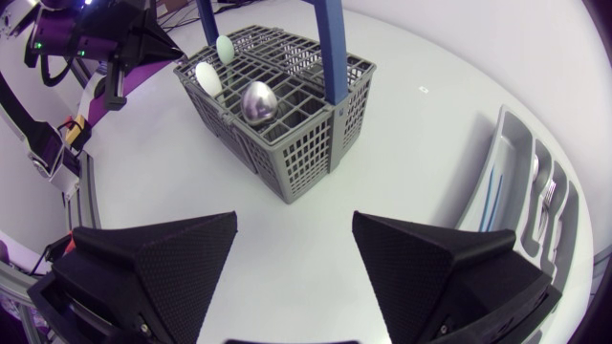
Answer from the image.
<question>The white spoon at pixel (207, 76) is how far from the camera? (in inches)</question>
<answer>The white spoon at pixel (207, 76) sits about 7.1 in away.</answer>
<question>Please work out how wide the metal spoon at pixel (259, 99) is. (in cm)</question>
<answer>Around 2.7 cm across.</answer>
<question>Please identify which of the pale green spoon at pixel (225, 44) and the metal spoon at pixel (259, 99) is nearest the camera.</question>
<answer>The metal spoon is nearer.</answer>
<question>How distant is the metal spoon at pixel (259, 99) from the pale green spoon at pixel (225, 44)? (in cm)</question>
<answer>Roughly 11.9 cm in a straight line.</answer>
